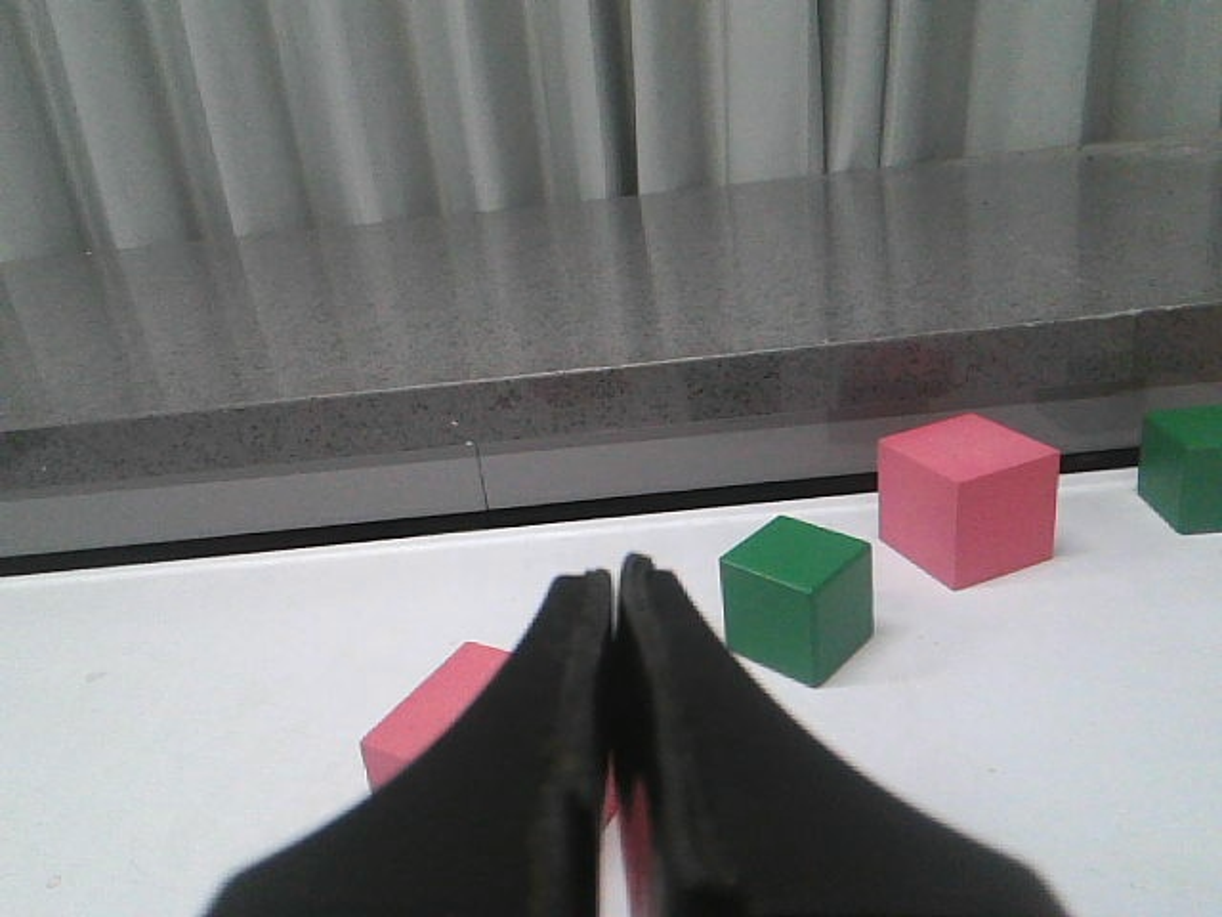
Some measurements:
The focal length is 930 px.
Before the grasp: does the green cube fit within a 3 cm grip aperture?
nope
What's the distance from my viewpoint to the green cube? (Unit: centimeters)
Its depth is about 39.2 cm.
